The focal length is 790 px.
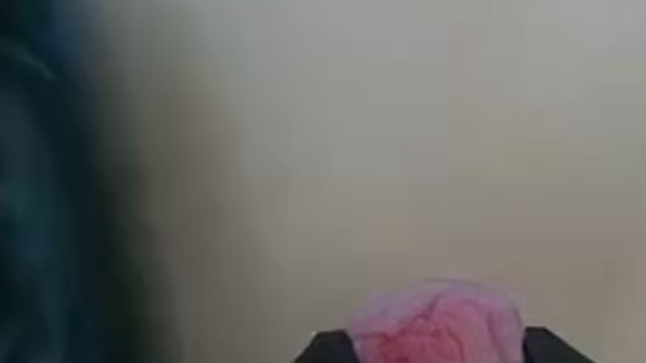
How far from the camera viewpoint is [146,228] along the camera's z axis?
19.3 cm

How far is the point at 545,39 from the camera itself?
0.180 meters

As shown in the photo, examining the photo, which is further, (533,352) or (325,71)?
(325,71)

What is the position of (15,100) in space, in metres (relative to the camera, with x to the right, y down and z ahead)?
(-0.074, -0.019, 0.192)

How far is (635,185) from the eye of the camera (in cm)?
17.4

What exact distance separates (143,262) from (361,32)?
0.251ft

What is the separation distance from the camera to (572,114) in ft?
0.583

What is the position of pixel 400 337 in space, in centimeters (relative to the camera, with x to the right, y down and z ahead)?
(1.0, 1.9, 9.6)

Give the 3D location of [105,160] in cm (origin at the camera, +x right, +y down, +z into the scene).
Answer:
(-5.4, -0.5, 19.5)

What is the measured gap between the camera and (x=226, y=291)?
18.8cm

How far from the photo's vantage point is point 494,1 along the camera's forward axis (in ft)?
0.597

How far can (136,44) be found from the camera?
196 millimetres

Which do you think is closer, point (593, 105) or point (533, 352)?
point (533, 352)

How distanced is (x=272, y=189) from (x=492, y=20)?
65 millimetres

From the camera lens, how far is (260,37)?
0.626 feet

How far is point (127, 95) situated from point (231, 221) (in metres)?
0.041

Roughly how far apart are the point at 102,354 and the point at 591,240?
0.377 ft

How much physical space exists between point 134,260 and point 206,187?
0.084 ft

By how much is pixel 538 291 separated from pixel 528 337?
8.3cm

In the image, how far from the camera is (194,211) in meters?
0.191
